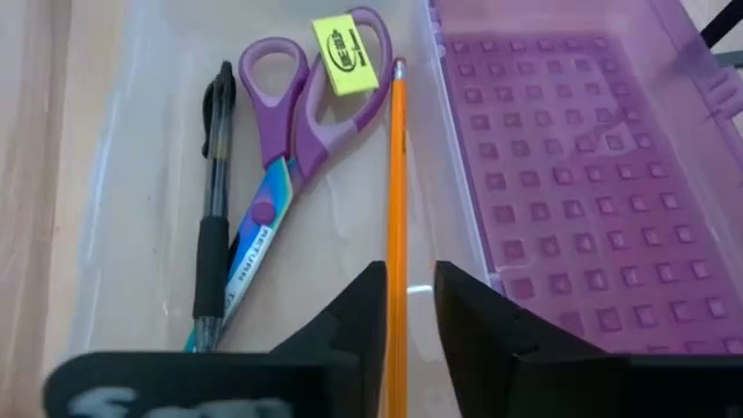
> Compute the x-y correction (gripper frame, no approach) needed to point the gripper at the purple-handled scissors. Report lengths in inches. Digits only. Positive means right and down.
(-1.8, -0.6)
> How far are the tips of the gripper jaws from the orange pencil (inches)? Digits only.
3.6
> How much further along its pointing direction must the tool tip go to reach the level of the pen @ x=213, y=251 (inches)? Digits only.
1.3
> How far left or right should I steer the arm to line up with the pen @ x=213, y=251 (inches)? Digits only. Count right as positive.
-2.8
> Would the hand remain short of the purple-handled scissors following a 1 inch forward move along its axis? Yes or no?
Yes
